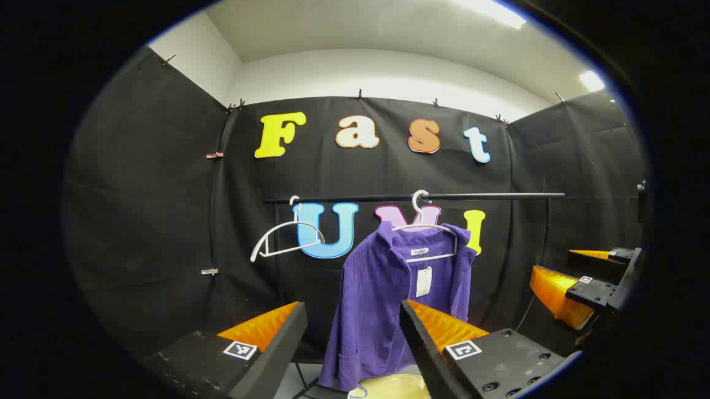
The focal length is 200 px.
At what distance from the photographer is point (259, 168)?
1.007 meters

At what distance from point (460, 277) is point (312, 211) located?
29.03 inches

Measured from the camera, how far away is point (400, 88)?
3.727 ft

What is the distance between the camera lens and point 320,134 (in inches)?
41.26

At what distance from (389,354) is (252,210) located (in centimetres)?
99.1

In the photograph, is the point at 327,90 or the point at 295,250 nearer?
the point at 295,250

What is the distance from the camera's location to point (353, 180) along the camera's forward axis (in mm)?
1022

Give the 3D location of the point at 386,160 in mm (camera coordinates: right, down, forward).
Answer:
(168, -241, 1037)

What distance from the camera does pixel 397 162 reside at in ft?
3.386

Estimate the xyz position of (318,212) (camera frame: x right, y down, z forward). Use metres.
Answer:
(-0.178, 0.070, 0.960)

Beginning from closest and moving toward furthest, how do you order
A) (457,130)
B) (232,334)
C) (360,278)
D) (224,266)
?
(232,334) < (360,278) < (224,266) < (457,130)

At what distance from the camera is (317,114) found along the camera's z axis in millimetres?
1067

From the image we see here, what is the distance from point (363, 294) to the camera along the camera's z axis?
42.1 centimetres

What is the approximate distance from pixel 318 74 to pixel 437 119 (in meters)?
0.908

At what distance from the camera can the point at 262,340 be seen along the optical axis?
0.075 meters

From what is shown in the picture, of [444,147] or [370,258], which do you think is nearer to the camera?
[370,258]

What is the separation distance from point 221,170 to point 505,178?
177.4cm

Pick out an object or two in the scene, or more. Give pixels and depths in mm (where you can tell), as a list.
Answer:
- ceiling strip light (489, 11)
- clothes rail (387, 198): 532 mm
